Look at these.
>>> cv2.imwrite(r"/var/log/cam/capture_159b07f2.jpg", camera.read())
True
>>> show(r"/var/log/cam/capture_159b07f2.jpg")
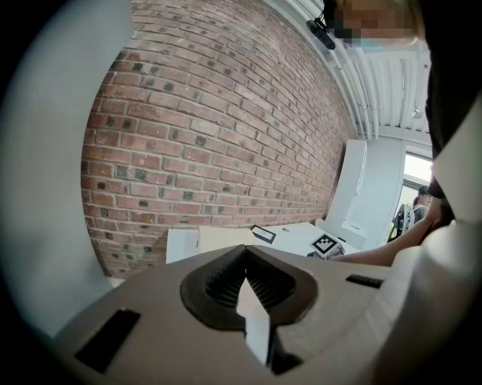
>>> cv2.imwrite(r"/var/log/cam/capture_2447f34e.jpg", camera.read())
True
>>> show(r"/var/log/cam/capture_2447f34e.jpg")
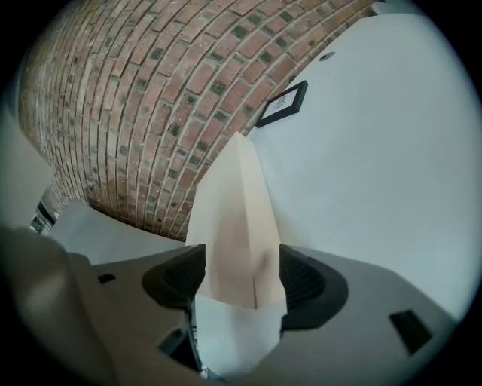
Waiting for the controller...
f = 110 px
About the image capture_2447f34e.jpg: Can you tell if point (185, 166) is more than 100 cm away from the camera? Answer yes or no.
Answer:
no
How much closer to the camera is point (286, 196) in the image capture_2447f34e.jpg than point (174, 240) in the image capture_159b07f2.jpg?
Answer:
23.7 cm
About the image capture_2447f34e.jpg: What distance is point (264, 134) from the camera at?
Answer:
28.9 cm
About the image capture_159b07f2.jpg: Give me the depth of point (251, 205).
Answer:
66.1 cm
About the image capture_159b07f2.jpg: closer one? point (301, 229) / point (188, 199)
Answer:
point (188, 199)
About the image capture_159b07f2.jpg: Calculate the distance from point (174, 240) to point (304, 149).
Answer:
98.9 cm
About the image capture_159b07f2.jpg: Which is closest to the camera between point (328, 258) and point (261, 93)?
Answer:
point (328, 258)
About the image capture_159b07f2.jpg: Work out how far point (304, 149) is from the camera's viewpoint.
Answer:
78.0 cm
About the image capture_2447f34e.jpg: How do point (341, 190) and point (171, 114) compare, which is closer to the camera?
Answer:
point (341, 190)
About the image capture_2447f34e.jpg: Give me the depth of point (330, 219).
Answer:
10.6 cm
